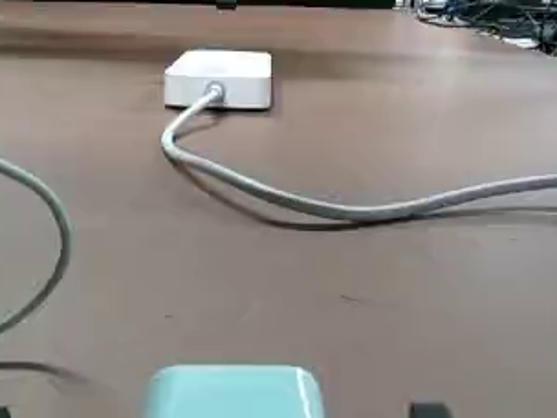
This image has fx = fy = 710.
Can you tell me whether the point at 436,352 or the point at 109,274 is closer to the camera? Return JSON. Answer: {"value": "point at 436,352"}
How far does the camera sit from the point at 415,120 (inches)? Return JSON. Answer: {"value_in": 22.0}
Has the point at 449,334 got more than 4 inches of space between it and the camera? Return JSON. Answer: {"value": true}
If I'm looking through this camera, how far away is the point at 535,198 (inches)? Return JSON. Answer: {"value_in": 15.1}
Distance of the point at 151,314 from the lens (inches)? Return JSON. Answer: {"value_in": 9.7}
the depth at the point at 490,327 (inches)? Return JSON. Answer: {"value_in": 9.8}
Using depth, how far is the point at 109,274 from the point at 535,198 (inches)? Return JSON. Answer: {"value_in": 9.1}
